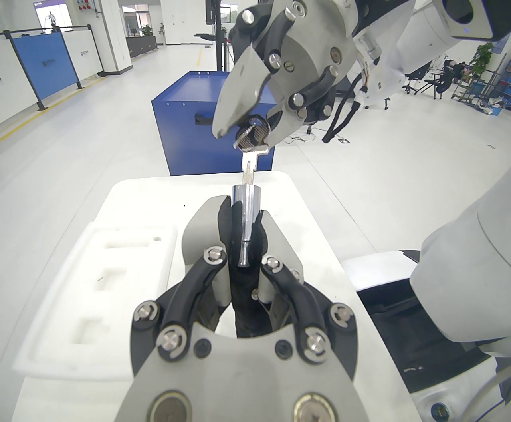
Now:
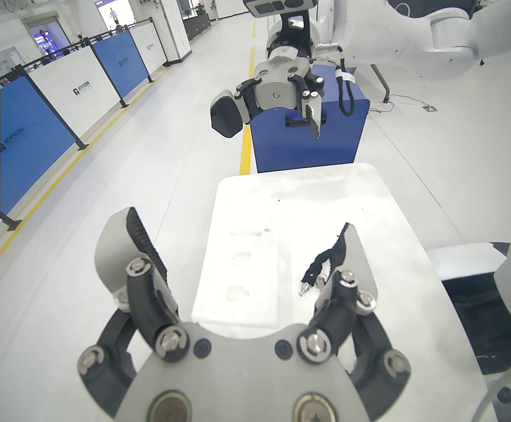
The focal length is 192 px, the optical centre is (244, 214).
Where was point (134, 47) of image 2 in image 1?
[65, 50]
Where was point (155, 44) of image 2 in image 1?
[90, 52]
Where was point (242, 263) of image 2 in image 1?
[110, 285]
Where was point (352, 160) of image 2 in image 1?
[268, 169]
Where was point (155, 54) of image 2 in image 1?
[90, 62]
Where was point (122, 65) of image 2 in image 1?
[46, 66]
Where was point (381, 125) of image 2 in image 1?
[304, 151]
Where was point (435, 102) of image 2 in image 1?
[348, 136]
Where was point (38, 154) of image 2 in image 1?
out of view
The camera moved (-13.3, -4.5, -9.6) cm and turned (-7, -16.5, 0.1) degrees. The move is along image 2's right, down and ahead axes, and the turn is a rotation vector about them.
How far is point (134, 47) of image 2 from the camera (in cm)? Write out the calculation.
In image 1: (65, 50)
Lens distortion: too large to triangulate
Depth by eye ≈ 388.0 cm
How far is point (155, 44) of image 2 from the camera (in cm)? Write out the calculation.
In image 1: (90, 52)
Lens distortion: too large to triangulate
Depth by eye ≈ 458.5 cm
